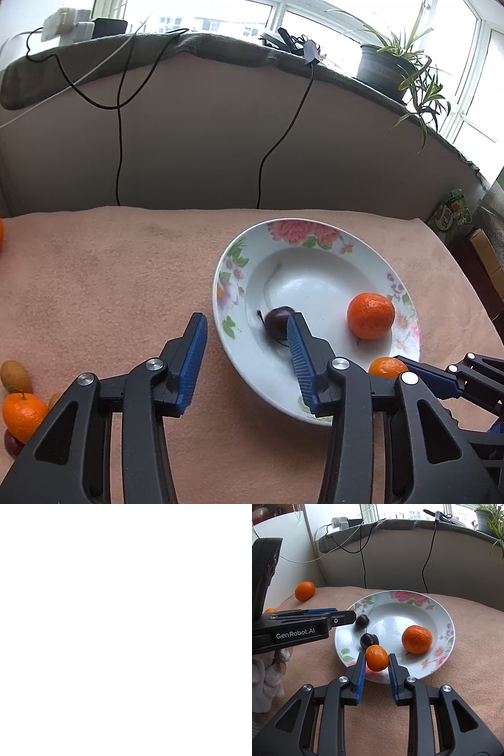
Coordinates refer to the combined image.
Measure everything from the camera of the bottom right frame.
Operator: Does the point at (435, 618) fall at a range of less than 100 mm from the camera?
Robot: No.
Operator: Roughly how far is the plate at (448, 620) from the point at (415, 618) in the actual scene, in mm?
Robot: About 60 mm.
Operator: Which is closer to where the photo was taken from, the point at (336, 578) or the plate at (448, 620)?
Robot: The plate at (448, 620).
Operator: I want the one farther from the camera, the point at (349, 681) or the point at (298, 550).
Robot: The point at (298, 550).
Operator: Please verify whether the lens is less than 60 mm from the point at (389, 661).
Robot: No.
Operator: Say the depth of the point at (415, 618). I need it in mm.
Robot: About 201 mm.
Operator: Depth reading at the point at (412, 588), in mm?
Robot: About 403 mm.
